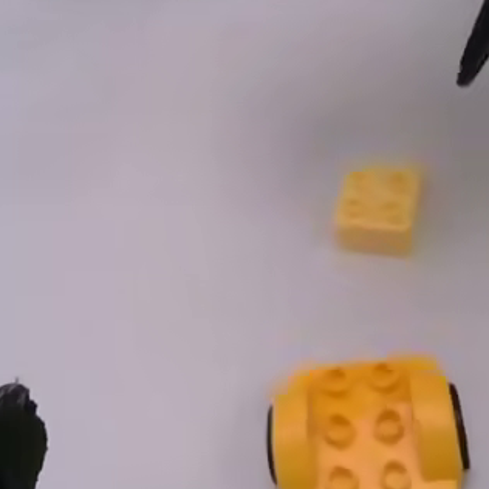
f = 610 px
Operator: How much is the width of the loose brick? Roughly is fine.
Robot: 34 mm
